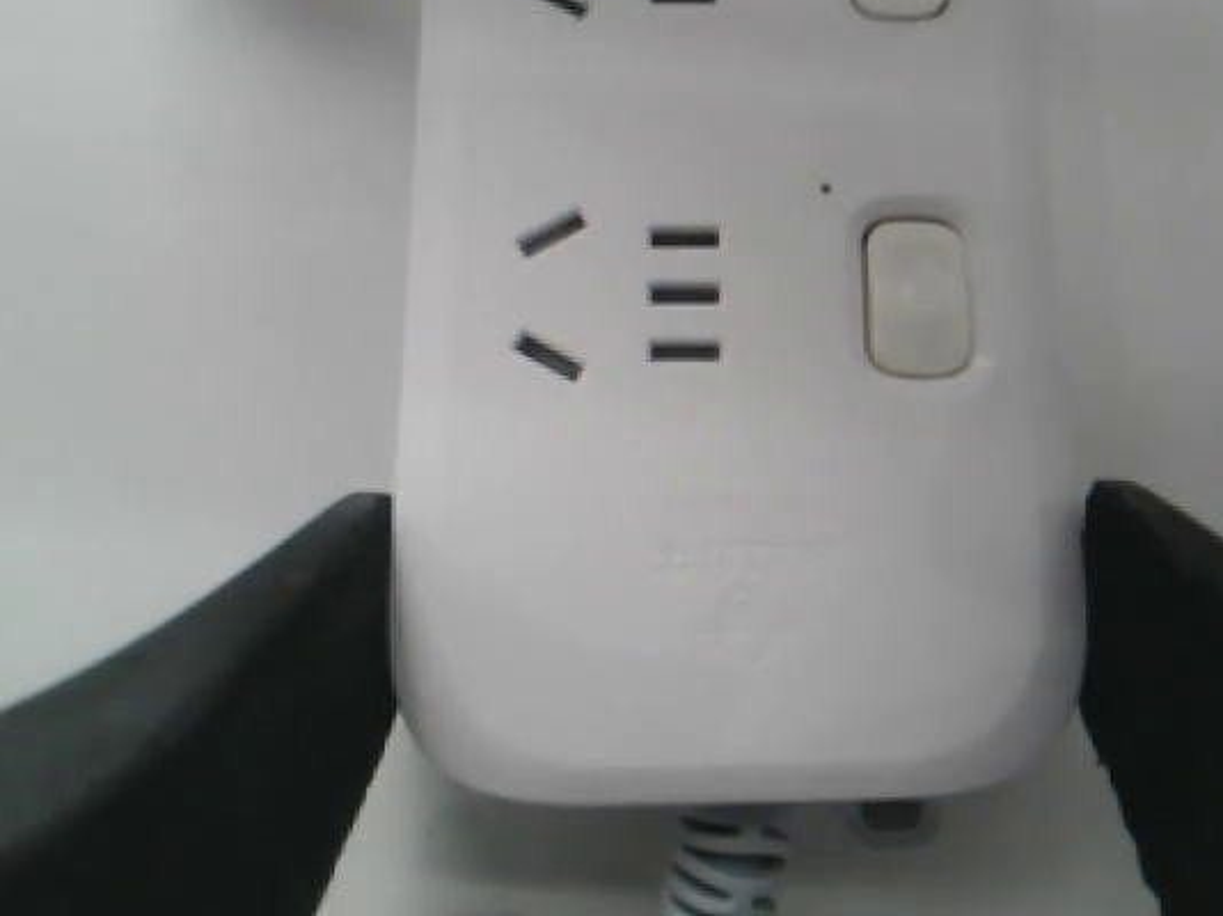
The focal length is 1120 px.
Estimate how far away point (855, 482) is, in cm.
10.4
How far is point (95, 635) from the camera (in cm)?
13.4
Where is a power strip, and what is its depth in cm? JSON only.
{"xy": [734, 596], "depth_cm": 10.1}
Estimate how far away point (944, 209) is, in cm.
11.1
